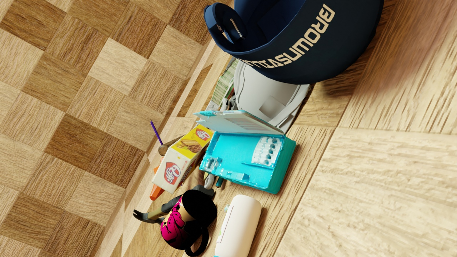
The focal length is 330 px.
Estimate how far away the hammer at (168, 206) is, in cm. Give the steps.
Opposite edges: (136, 219), (213, 189)
Physical size across the view ≈ 21.3 cm
Apparent size = √((213 − 136)² + (219 − 189)²) = 83 px
Depth = focal length × physical size ÷ apparent size = 330 × 21.3 ÷ 83 = 84.7 cm
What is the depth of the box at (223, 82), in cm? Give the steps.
Opposite edges: (235, 59), (216, 103)
Physical size across the view ≈ 13.5 cm
Apparent size = √((235 − 216)² + (103 − 59)²) = 48 px
Depth = focal length × physical size ÷ apparent size = 330 × 13.5 ÷ 48 = 92.8 cm
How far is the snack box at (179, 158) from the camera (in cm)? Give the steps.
Opposite edges: (200, 124), (164, 190)
Physical size across the view ≈ 19.8 cm
Apparent size = √((200 − 164)² + (190 − 124)²) = 75 px
Depth = focal length × physical size ÷ apparent size = 330 × 19.8 ÷ 75 = 87.1 cm
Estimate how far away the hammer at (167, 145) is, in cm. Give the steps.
Opposite edges: (159, 153), (215, 105)
Physical size across the view ≈ 21.9 cm
Apparent size = √((215 − 159)² + (153 − 105)²) = 74 px
Depth = focal length × physical size ÷ apparent size = 330 × 21.9 ÷ 74 = 97.7 cm
